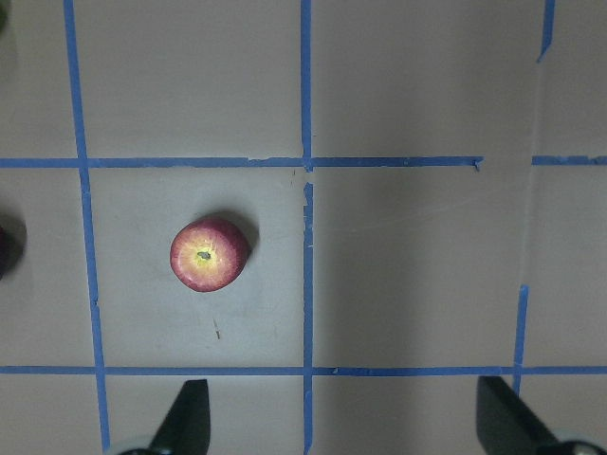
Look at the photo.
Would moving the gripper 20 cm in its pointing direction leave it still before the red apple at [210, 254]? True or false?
true
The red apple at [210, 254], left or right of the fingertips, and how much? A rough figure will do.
left 0.11 m
